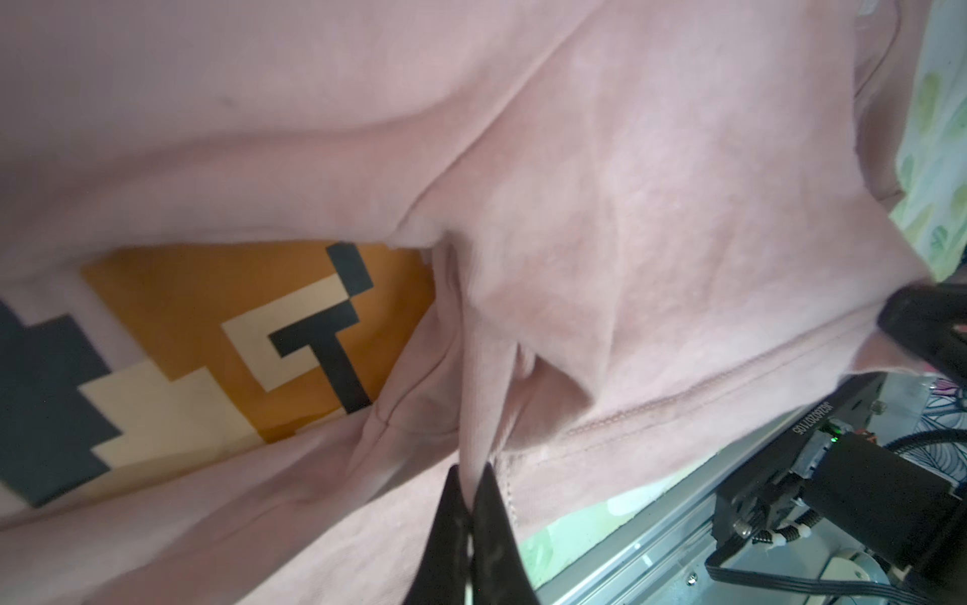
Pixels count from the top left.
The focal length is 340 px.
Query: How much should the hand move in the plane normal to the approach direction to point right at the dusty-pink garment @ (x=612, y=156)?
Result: 1.2 inches right, 3.1 inches up
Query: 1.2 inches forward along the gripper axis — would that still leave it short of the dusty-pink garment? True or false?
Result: False
